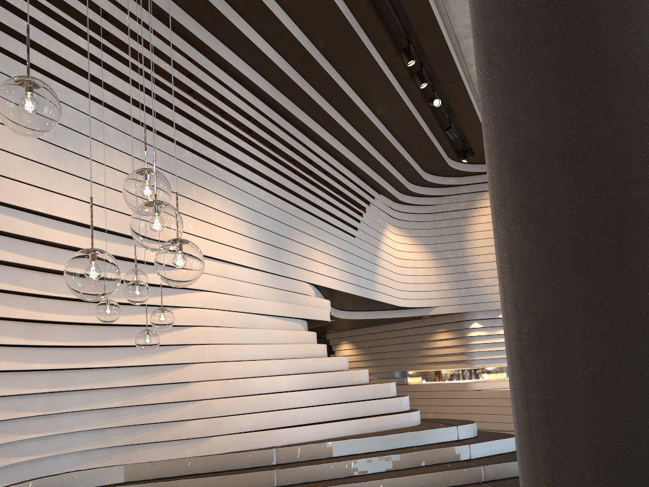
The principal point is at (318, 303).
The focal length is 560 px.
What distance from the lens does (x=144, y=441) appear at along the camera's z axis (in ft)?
17.1

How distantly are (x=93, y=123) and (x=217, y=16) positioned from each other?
224 cm

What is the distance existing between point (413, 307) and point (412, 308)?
0.44 ft

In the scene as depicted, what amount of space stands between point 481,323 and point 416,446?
721 cm

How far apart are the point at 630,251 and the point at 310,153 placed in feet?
27.4

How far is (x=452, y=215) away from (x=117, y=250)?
31.4ft

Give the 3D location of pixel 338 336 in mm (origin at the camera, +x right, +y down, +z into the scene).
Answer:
(597, 961, 16586)

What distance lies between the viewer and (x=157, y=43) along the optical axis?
5.45 metres

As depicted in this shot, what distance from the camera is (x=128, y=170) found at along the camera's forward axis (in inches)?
188

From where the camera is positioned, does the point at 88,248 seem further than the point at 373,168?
No

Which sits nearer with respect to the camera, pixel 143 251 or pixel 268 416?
pixel 143 251

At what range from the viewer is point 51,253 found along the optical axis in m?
4.13

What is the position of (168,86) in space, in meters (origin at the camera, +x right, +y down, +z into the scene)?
(-1.46, -2.13, 5.49)

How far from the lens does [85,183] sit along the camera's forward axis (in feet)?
14.2

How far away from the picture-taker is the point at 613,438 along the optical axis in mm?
587

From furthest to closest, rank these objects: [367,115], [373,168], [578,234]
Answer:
1. [373,168]
2. [367,115]
3. [578,234]

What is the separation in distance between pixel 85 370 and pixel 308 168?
4.91m

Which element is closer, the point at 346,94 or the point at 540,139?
the point at 540,139

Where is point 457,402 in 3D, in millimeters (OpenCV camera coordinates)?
(3374, 2386, 13475)

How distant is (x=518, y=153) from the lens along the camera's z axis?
0.69m

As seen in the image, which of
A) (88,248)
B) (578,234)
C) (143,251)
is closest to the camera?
(578,234)

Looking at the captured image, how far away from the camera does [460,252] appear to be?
41.6 ft

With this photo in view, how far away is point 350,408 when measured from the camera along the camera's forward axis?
6357 mm
